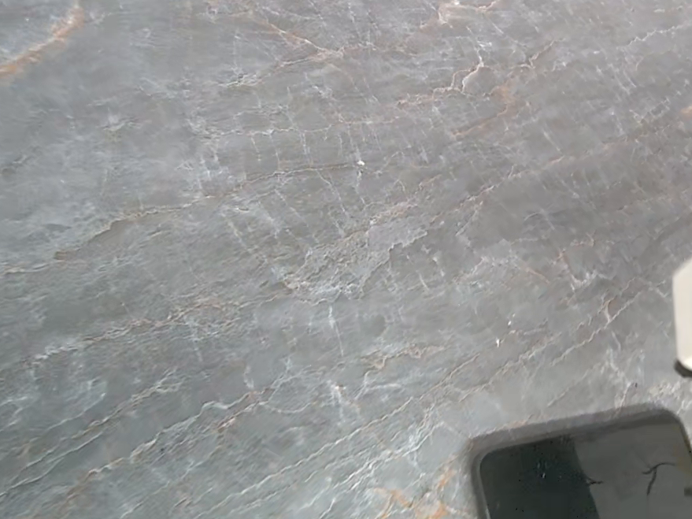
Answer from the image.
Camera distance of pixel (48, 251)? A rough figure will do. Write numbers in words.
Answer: Three hundred twenty millimetres.
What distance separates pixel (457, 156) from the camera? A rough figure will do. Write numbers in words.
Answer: Three hundred eighty-six millimetres.
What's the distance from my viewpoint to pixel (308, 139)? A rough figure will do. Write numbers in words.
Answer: Three hundred seventy-five millimetres.
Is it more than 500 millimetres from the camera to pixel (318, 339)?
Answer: No.
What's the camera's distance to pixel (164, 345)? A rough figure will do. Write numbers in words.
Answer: Three hundred two millimetres.
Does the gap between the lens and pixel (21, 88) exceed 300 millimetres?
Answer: Yes.
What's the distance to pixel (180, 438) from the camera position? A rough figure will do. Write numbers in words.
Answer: Two hundred eighty-one millimetres.
